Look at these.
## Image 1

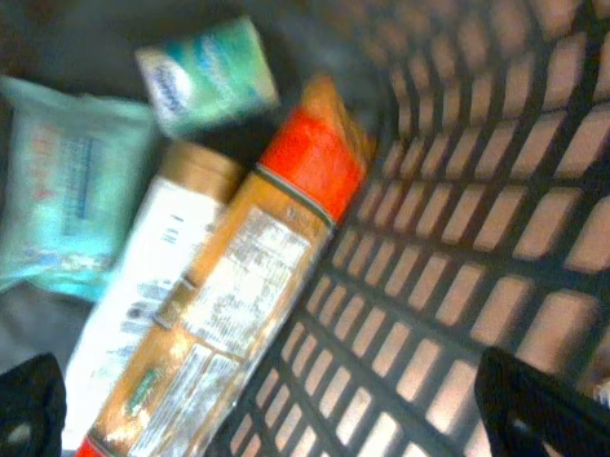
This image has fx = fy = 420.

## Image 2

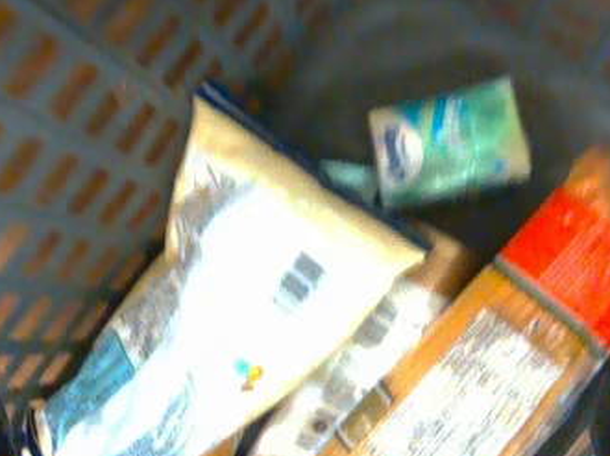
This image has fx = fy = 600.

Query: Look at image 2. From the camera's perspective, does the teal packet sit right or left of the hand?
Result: Right.
